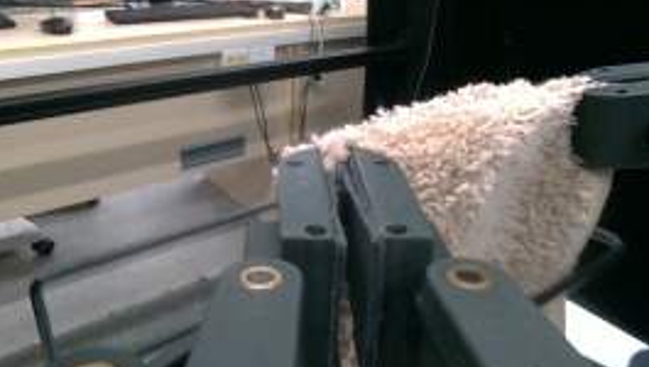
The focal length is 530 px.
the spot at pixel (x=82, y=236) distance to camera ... 1727mm.
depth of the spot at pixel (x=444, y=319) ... 66mm.
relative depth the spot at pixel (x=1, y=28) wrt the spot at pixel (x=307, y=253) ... 1134mm.
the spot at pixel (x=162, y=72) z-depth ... 1294mm.
